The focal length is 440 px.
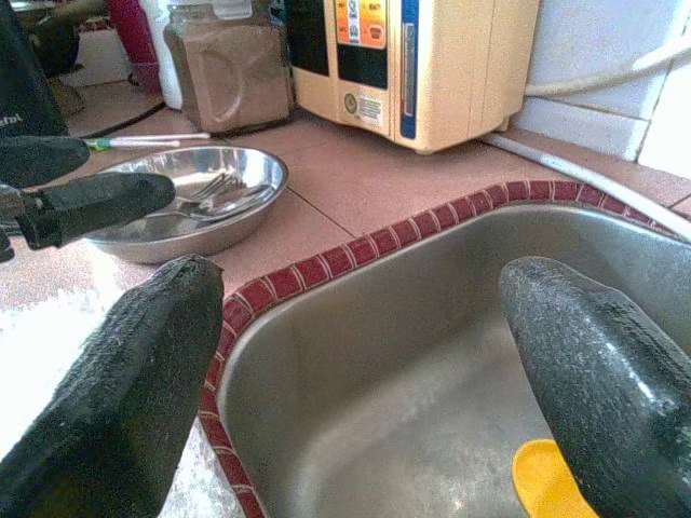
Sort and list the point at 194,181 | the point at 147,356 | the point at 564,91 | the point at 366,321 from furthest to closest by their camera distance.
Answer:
the point at 564,91 > the point at 194,181 > the point at 366,321 > the point at 147,356

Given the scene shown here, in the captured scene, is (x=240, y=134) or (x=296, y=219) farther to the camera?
(x=240, y=134)

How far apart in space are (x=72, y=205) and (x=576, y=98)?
42.4cm

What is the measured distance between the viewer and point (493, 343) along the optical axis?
1.333 feet

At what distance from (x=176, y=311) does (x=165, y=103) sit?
632 millimetres

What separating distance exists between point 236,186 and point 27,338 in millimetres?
179

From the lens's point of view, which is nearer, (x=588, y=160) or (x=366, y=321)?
(x=366, y=321)

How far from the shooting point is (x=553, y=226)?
353 mm

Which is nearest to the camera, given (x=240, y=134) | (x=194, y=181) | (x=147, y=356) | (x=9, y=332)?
(x=147, y=356)

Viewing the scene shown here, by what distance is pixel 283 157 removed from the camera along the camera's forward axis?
1.440ft

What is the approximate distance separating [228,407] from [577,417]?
0.190 m

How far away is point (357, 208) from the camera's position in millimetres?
343

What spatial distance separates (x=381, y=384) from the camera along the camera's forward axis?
36.2 cm

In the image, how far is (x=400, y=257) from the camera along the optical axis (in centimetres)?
31.5

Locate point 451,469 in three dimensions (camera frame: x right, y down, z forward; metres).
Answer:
(0.083, 0.169, 0.331)

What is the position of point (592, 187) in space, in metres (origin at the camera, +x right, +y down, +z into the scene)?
(0.202, -0.053, 0.349)

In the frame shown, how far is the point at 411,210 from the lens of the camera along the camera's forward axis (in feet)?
1.102

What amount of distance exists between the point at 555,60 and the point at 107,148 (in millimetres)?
484

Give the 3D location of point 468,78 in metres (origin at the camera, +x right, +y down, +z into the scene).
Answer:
(0.103, -0.145, 0.359)

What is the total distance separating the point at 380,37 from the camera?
0.358 m

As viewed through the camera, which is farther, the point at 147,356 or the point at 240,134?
the point at 240,134

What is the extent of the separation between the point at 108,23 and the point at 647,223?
85.1cm

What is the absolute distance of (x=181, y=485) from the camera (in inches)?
5.24
